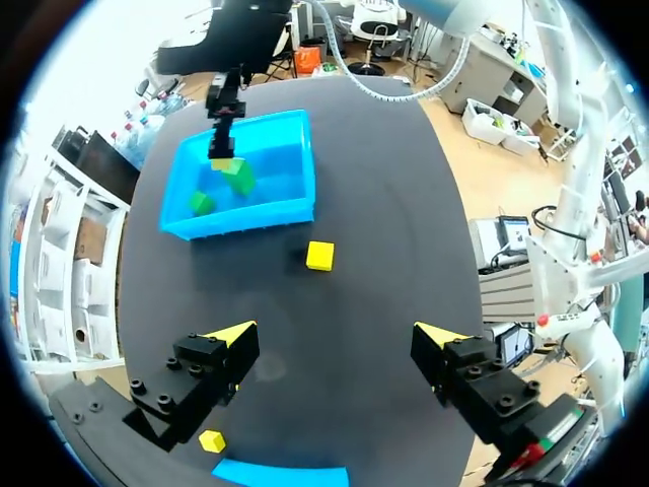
Judging by eye, the yellow cube at column 320, row 251 is 26.5 cm from the camera.
To grasp the yellow cube at column 320, row 251, the gripper must open about 3.1 cm.
The green cube at column 239, row 177 and the yellow cube at column 320, row 251 sit about 15.4 cm from each other.
